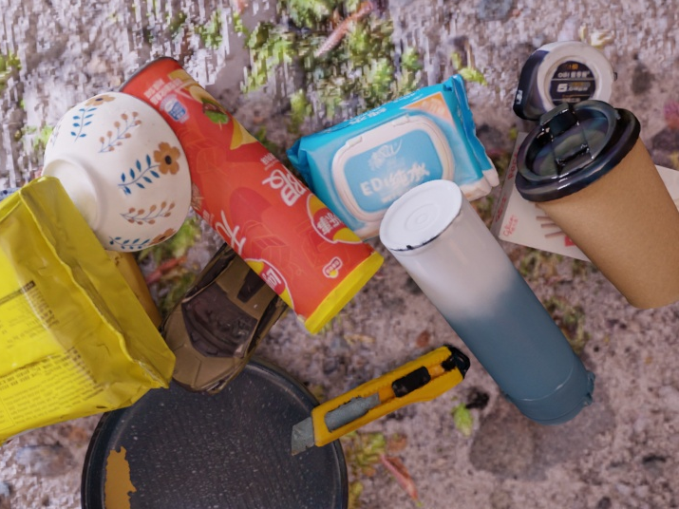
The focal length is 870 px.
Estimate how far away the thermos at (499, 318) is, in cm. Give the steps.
Edge pixels: (403, 194), (579, 412)
Physical size across the line of sight ≈ 20.2 cm
Apparent size = √((579 − 403)² + (412 − 194)²) = 280 px
Distance = focal length × physical size / apparent size = 870 × 20.2 / 280 = 62.8 cm
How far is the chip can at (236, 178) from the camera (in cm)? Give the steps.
Edge pixels: (129, 78), (350, 299)
Physical size across the line of sight ≈ 22.1 cm
Apparent size = √((350 − 129)² + (299 − 78)²) = 313 px
Distance = focal length × physical size / apparent size = 870 × 22.1 / 313 = 61.4 cm
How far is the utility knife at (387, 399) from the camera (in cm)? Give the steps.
Edge pixels: (290, 445), (468, 358)
Physical size across the line of sight ≈ 14.8 cm
Apparent size = √((468 − 290)² + (445 − 358)²) = 198 px
Distance = focal length × physical size / apparent size = 870 × 14.8 / 198 = 65.0 cm
